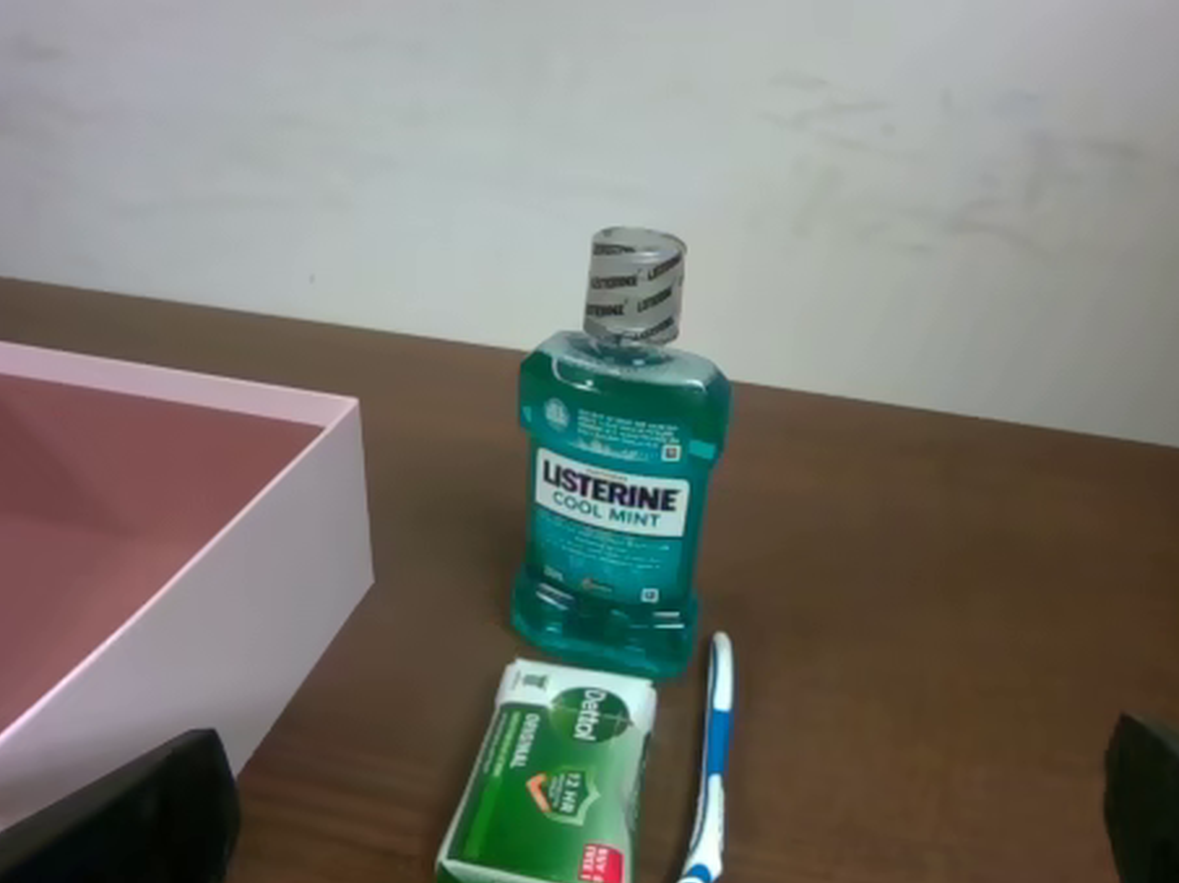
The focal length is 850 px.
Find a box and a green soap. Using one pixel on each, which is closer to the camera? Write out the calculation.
Box: pixel (92, 563), depth ≈ 37.8 cm
Green soap: pixel (537, 845), depth ≈ 24.7 cm
Depths: 24.7 < 37.8
Answer: green soap
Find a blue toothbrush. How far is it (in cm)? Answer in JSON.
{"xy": [701, 873], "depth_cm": 26.1}
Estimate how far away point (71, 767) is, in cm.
20.0
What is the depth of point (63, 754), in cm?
19.7
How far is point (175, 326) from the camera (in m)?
0.623
